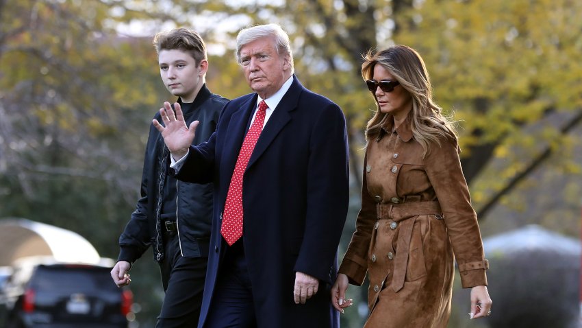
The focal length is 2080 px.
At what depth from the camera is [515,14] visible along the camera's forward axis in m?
32.7

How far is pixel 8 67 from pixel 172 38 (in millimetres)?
23572

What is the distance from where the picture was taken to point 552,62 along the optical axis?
31922 mm

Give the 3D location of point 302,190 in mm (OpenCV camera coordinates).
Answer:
(51, 119, 9414)

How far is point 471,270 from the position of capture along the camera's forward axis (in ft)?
30.0

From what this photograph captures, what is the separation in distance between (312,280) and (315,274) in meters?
0.04

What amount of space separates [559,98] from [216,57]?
220 inches

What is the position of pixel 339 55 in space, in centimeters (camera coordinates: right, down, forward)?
(80, -178, 3447)

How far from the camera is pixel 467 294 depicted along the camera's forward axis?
1574 inches

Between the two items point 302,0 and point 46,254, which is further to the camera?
point 46,254

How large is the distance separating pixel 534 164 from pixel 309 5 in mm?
5288

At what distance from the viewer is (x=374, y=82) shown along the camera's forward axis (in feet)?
31.9

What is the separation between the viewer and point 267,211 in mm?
9375

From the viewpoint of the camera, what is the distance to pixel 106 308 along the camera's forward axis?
31031mm

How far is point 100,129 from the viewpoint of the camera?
35.3m

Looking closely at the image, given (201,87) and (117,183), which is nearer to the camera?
(201,87)

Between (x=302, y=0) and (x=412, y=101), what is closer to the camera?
(x=412, y=101)

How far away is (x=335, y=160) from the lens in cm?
941

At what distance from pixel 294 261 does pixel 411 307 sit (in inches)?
22.6

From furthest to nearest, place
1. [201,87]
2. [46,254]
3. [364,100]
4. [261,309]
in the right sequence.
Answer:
[46,254]
[364,100]
[201,87]
[261,309]

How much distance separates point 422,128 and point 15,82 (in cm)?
2562

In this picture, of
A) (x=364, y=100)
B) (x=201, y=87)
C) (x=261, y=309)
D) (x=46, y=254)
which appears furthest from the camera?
(x=46, y=254)

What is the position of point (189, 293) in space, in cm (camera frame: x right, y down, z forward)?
(-51, 65, 1052)
